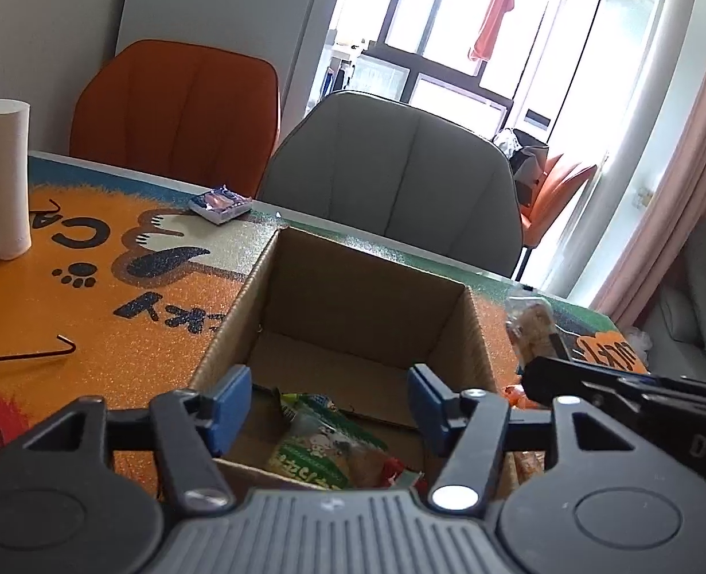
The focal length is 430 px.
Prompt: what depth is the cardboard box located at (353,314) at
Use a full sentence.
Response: The cardboard box located at (353,314) lies at roughly 33.5cm from the camera.

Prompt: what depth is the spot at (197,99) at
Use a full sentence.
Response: The spot at (197,99) lies at roughly 78.8cm from the camera.

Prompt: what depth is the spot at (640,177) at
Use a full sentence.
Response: The spot at (640,177) lies at roughly 158.6cm from the camera.

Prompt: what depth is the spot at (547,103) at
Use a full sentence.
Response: The spot at (547,103) lies at roughly 270.2cm from the camera.

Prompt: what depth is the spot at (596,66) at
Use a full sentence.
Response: The spot at (596,66) lies at roughly 185.2cm from the camera.

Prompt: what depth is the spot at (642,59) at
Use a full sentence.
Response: The spot at (642,59) lies at roughly 141.4cm from the camera.

